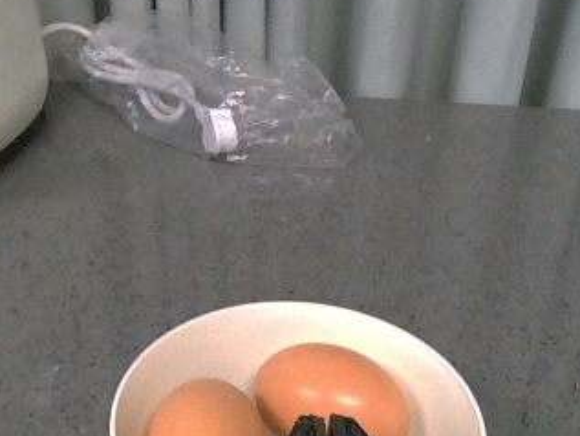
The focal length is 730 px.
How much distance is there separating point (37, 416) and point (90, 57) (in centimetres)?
39.4

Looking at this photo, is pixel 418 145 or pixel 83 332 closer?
pixel 83 332

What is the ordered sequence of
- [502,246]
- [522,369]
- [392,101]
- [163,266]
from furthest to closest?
[392,101], [502,246], [163,266], [522,369]

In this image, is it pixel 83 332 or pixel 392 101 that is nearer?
pixel 83 332

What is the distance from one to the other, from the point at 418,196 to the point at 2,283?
0.262 m

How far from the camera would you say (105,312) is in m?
0.350

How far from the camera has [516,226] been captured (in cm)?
45.4

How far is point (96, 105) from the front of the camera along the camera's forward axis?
0.597 m

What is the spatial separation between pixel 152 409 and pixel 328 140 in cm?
30.1

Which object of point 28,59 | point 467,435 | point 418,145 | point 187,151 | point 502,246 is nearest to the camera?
point 467,435

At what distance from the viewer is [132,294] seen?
0.364 meters

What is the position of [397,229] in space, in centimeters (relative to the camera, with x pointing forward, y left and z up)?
(44.1, -6.4, -0.8)

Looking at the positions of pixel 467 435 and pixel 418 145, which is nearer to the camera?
pixel 467 435

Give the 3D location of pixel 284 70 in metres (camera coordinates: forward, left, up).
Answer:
(0.539, 0.005, 0.106)

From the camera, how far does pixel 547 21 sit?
2.114ft

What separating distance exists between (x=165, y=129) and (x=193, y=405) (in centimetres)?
33.4

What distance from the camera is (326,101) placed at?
20.58 inches

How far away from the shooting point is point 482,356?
33.6 cm

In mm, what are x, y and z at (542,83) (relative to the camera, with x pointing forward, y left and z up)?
(669, -223, 118)

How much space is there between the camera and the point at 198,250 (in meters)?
0.407

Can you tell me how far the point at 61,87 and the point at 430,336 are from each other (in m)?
0.423

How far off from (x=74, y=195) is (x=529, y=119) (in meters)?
0.375

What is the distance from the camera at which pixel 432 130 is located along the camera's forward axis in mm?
588
